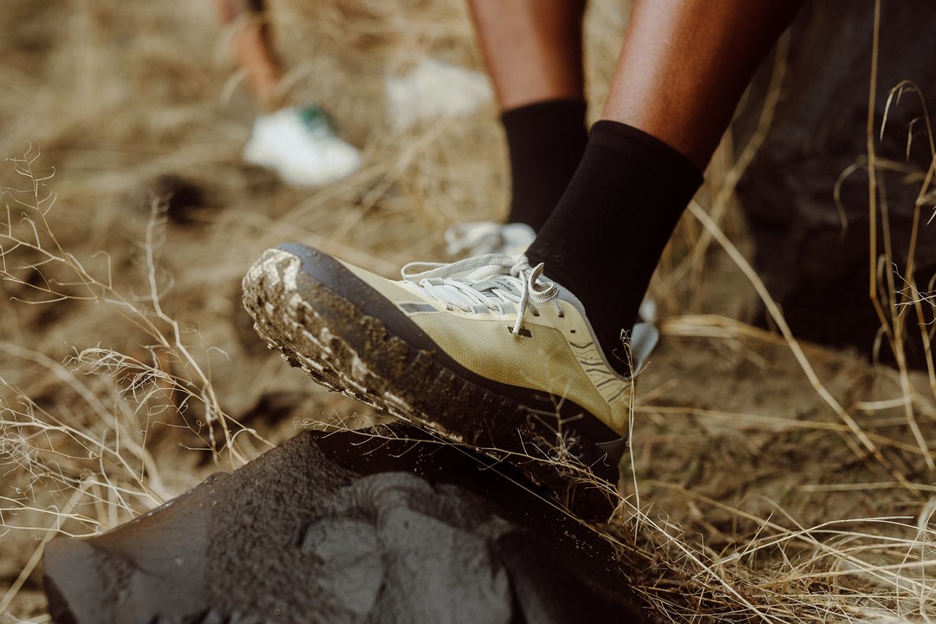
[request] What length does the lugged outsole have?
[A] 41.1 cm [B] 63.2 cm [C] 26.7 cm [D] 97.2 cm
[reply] C
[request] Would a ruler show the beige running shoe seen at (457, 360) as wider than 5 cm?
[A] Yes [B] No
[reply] A
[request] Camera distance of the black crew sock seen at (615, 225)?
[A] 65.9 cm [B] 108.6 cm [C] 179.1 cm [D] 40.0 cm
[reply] A
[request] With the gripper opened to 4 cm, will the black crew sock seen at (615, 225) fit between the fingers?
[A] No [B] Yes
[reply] A
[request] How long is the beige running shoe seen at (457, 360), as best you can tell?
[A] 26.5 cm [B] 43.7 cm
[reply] A
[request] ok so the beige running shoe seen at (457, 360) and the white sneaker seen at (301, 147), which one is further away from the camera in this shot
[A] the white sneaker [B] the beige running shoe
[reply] A
